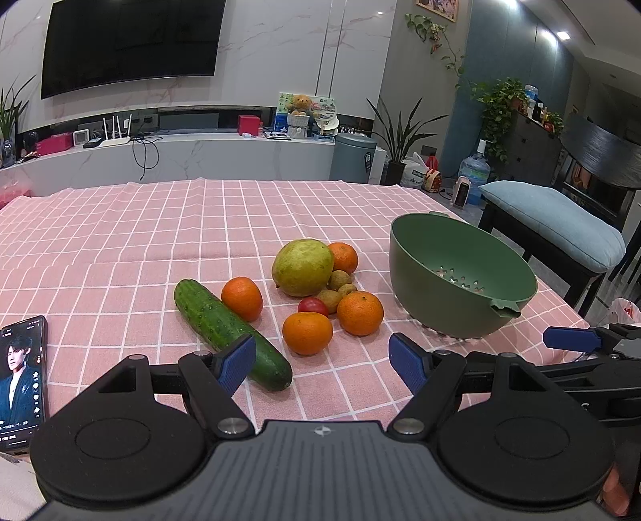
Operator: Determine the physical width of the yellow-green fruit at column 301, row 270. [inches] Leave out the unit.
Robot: 2.4
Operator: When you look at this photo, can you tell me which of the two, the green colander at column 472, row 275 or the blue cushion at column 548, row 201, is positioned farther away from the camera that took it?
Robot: blue cushion
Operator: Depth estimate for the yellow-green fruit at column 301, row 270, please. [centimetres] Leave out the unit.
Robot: 30.7
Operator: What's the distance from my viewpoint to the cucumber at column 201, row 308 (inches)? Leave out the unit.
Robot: 9.8
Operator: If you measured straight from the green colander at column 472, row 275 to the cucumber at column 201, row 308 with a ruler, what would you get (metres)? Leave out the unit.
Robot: 0.355
